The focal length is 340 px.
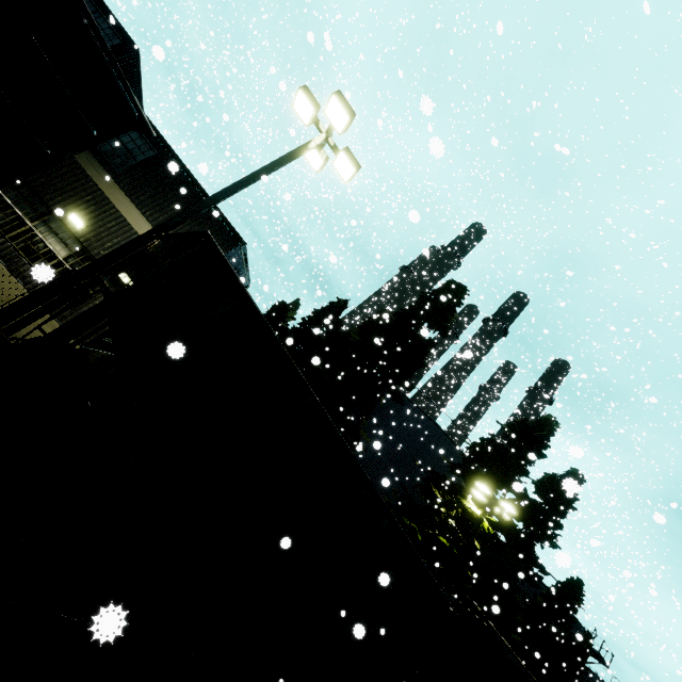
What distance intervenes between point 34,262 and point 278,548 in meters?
11.1

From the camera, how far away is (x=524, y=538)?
19.5m

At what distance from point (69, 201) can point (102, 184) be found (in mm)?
1106

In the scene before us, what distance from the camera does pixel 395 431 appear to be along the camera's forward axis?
946 inches

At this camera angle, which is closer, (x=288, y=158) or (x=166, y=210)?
(x=288, y=158)

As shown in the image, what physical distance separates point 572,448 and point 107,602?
7.47 metres

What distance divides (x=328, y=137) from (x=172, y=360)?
7.93 metres

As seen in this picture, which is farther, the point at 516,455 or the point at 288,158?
the point at 516,455

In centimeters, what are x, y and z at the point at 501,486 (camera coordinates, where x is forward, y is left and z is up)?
(1738, -817, -741)

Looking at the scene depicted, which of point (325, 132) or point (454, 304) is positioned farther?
point (454, 304)

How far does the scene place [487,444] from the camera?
790 inches

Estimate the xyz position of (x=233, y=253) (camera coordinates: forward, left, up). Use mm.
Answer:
(13148, 4129, 3390)

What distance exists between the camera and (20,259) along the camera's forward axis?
10000mm

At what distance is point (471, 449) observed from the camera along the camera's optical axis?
62.4 ft

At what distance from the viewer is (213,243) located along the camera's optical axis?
3.66 m

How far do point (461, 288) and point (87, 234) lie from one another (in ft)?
65.4

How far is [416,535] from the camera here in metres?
17.0

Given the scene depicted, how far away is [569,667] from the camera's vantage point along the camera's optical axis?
24.6m

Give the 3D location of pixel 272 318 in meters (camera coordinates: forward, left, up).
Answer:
(27.91, 5.62, 1.87)

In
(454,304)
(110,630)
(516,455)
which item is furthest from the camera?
(454,304)

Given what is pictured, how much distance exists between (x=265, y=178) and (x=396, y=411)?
20886 millimetres

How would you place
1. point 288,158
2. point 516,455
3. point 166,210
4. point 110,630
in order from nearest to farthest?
point 110,630, point 288,158, point 166,210, point 516,455

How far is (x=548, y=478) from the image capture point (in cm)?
2188
